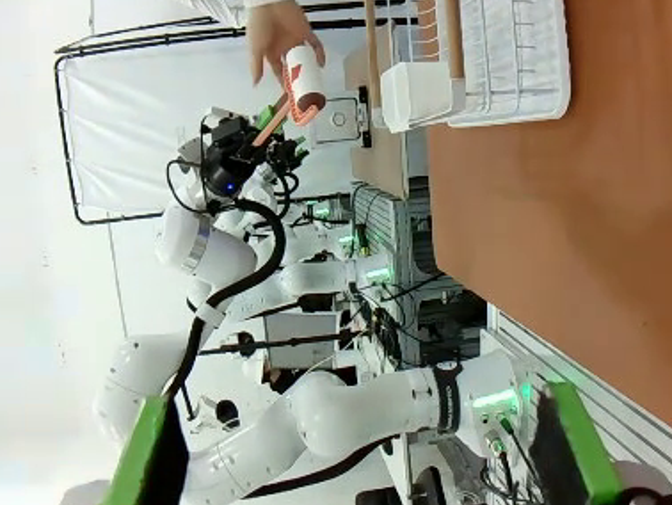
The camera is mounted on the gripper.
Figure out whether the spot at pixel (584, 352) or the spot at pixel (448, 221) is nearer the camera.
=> spot at pixel (584, 352)
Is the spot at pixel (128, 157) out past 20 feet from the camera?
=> No.
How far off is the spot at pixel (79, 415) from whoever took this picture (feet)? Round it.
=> 12
